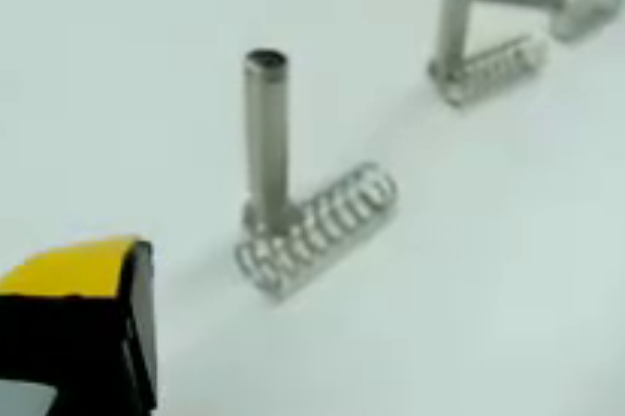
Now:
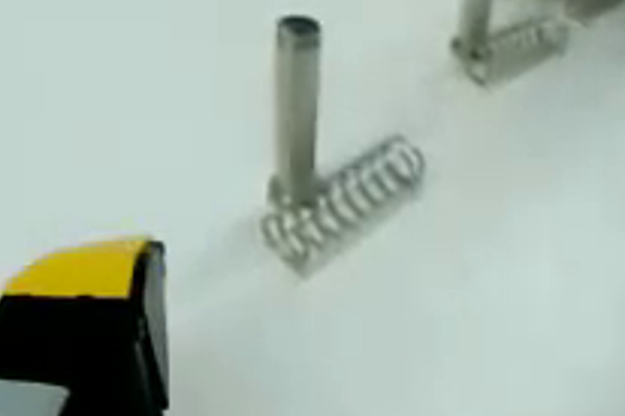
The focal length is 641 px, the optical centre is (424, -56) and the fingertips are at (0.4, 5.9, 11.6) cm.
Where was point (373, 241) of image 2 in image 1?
[349, 265]
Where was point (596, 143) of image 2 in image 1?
[576, 162]
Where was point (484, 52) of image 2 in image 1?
[460, 76]
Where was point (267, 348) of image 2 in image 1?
[246, 367]
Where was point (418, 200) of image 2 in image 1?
[392, 226]
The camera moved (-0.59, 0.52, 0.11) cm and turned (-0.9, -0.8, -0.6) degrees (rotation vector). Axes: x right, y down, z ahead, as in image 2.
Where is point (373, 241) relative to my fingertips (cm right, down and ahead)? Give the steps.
In image 1: (349, 265)
Lens distortion: too large to triangulate
Depth by eye ≈ 16.5 cm
Right of the camera ≈ -1.4 cm
Down from the camera ≈ 8.3 cm
Offset = (right, down, depth) - fingertips = (-1.4, 8.3, 16.5) - (0.4, 5.9, 11.6) = (-1.8, 2.4, 4.9) cm
Between the fingers? no
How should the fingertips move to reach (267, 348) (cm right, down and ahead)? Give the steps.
In image 1: (246, 367)
Lens distortion: too large to triangulate
Depth by eye ≈ 12.7 cm
Right of the camera ≈ -3.7 cm
Down from the camera ≈ 9.6 cm
Offset = (right, down, depth) - fingertips = (-3.7, 9.6, 12.7) - (0.4, 5.9, 11.6) = (-4.1, 3.7, 1.1) cm
Between the fingers? no
